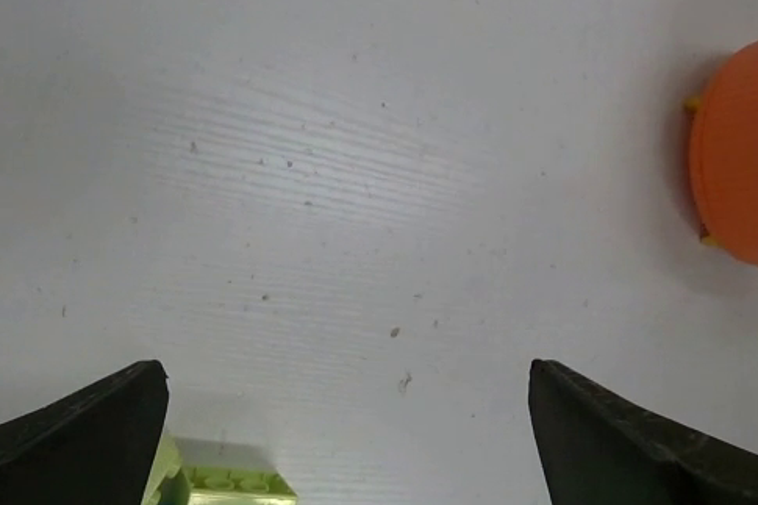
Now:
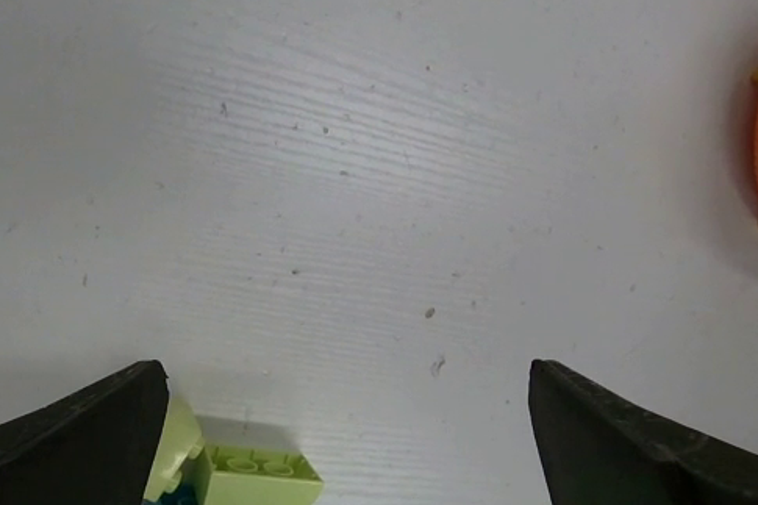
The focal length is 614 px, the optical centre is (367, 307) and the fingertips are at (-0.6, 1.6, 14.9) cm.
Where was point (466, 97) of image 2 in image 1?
[420, 131]
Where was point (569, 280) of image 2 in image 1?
[526, 298]
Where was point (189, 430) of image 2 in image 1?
[168, 450]
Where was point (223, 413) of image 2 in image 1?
[200, 434]
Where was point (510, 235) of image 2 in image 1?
[468, 257]
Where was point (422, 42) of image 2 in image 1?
[377, 82]
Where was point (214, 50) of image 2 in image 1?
[182, 93]
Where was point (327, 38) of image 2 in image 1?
[288, 80]
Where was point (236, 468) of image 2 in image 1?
[214, 486]
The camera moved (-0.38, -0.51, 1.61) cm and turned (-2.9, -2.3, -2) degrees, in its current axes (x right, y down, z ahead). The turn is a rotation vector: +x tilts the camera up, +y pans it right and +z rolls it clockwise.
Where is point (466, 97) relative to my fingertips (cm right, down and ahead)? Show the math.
Match in image 1: (420, 131)
Lens distortion: small
With the camera's turn undone = (420, 131) rotated by (2.9, 2.3, 2) degrees = (453, 98)
Disparity in x = 453 − 466 = -13 px
Pixels from centre = 453 − 367 = 86 px
Depth = (focal length × move right − pixels from centre × move ahead) / disparity = (614 × (-0.38) − 86 × 1.61) / (-13) = (-233.32 − 138.46) / (-13) = -371.78 / (-13) = 28.6 cm
Right of the camera = (x − centre x) × depth / focal length = (466 − 367) × 28.6 / 614 = 4.6 cm
Down from the camera = (y − centre y) × depth / focal length = (97 − 307) × 28.6 / 614 = -9.8 cm
From the fingertips = (right, down, depth) − fingertips = (4.6, -9.8, 28.6) − (-0.6, 1.6, 14.9) = (5.2, -11.4, 13.7) cm
Would the fingertips close on that exact spot? no
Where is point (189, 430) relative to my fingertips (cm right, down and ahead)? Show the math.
Match in image 1: (168, 450)
Lens distortion: small
With the camera's turn undone = (168, 450) rotated by (2.9, 2.3, 2) degrees = (193, 410)
Disparity in y = 410 − 430 = -20 px
Pixels from centre = 410 − 307 = 103 px
Depth = (focal length × move down − pixels from centre × move ahead) / disparity = (614 × (-0.51) − 103 × 1.61) / (-20) = (-313.14 − 165.83) / (-20) = -478.97 / (-20) = 23.9 cm
Right of the camera = (x − centre x) × depth / focal length = (189 − 367) × 23.9 / 614 = -6.9 cm
Down from the camera = (y − centre y) × depth / focal length = (430 − 307) × 23.9 / 614 = 4.8 cm
From the fingertips = (right, down, depth) − fingertips = (-6.9, 4.8, 23.9) − (-0.6, 1.6, 14.9) = (-6.3, 3.2, 9.0) cm
Would the fingertips close on that exact spot? no
